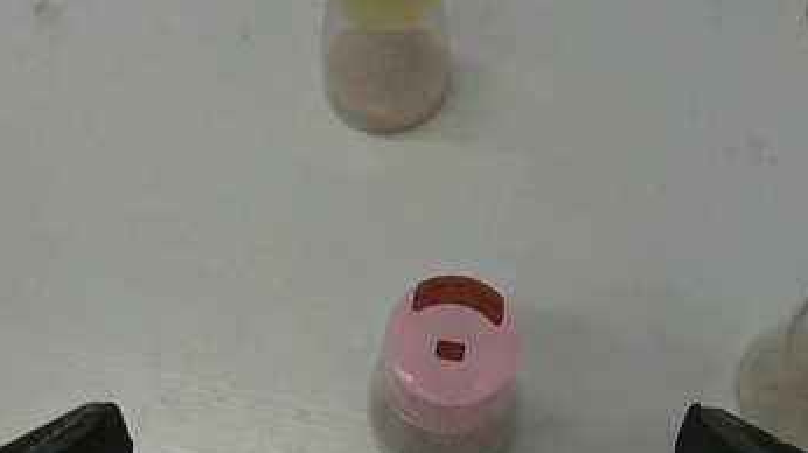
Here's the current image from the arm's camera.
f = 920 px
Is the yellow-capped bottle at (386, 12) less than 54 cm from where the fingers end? yes
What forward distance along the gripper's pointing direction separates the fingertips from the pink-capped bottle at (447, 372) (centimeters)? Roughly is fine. ~10 cm
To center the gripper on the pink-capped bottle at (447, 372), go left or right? right
